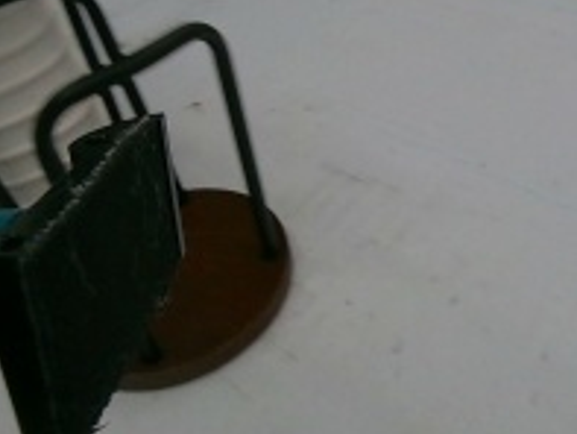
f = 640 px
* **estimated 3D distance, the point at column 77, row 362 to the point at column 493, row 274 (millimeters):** 219
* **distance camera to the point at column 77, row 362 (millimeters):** 79
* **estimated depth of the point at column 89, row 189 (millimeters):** 83
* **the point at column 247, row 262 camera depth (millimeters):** 286
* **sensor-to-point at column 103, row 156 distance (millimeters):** 89
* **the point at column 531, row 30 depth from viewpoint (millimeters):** 404
